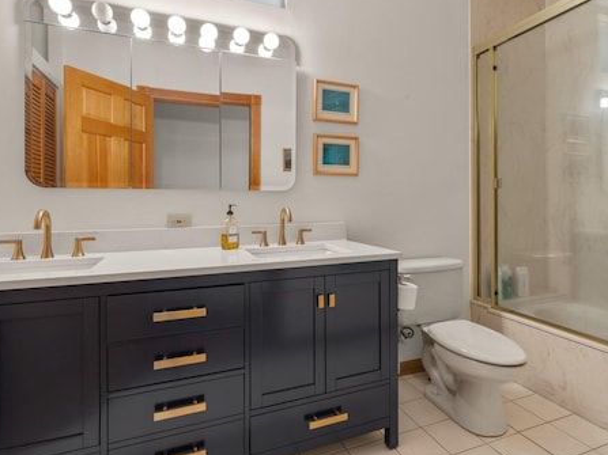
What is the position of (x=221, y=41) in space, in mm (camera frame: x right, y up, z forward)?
(-424, 960, 1853)

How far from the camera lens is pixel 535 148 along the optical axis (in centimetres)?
239

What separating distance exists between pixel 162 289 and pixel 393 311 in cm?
99

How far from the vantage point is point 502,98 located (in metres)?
2.40

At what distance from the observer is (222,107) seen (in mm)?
1878

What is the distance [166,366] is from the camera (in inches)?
53.0

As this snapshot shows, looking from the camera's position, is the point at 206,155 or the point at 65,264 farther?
the point at 206,155

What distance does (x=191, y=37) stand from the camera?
180 centimetres

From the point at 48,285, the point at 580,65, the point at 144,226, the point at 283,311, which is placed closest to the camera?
the point at 48,285

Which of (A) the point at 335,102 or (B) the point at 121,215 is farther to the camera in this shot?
(A) the point at 335,102

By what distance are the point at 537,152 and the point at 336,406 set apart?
2050 mm

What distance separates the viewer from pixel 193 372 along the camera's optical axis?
1.39m

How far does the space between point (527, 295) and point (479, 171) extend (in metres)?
0.88

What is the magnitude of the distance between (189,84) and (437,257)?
1.81m

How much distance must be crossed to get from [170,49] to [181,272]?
44.5 inches

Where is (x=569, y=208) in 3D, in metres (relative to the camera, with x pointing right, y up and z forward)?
(1.71, 0.13, 2.31)

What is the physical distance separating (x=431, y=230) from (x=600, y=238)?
38.8 inches

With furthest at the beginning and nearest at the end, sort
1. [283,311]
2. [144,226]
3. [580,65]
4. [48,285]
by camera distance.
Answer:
[580,65] > [144,226] > [283,311] > [48,285]

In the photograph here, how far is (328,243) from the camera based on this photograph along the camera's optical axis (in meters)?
2.01

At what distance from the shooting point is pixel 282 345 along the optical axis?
1513 mm

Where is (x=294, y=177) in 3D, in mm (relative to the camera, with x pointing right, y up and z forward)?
(-51, 285, 2038)

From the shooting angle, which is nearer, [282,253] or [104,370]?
[104,370]

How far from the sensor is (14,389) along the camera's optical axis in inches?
47.6
